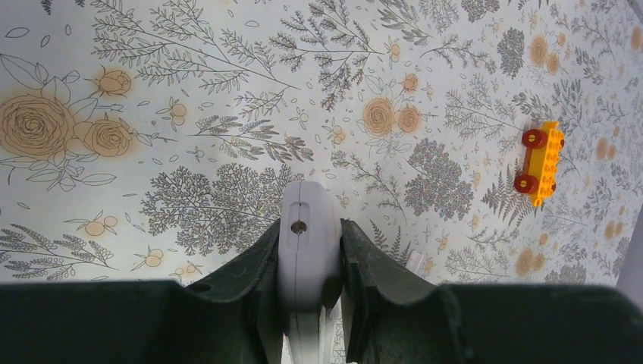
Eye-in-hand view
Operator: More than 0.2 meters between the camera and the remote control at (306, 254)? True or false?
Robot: False
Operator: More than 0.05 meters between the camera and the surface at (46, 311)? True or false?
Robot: False
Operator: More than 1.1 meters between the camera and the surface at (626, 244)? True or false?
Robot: False
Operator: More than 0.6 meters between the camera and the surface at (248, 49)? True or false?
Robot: False
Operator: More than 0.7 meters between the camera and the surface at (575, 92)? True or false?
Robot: False
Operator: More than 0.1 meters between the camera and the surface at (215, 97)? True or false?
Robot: True
